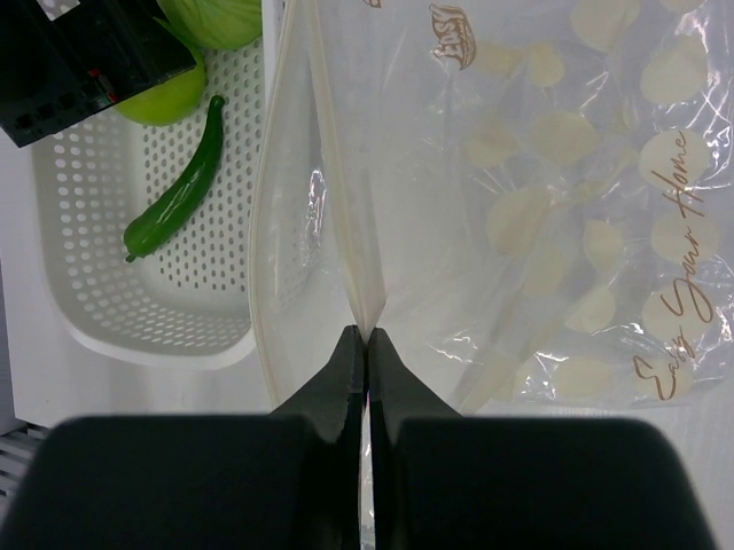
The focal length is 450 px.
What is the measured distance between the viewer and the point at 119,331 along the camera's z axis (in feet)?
1.22

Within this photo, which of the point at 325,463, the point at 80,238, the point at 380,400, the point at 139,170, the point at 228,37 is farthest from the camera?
the point at 139,170

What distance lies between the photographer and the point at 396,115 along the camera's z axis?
0.33m

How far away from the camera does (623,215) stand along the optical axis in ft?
0.93

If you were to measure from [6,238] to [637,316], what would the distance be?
65.7cm

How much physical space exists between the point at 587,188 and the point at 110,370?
1.622 feet

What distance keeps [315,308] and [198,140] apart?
186 mm

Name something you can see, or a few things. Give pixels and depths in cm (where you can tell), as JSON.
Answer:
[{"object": "zip-top bag", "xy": [551, 229], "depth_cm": 29.9}, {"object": "zipper", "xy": [345, 229]}]

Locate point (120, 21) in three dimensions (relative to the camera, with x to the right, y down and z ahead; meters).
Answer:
(-0.140, -0.144, 0.247)

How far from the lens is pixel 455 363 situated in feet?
1.08

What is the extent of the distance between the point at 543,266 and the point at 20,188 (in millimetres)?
564

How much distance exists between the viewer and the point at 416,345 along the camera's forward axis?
0.33 meters

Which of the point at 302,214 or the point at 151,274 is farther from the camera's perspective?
the point at 151,274

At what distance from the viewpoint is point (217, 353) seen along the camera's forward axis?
313 millimetres

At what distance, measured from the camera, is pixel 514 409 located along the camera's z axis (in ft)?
1.05

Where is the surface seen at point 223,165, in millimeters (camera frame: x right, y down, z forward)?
(-129, -100, 389)

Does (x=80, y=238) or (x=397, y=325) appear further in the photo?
(x=80, y=238)

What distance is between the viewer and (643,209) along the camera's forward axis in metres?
0.28
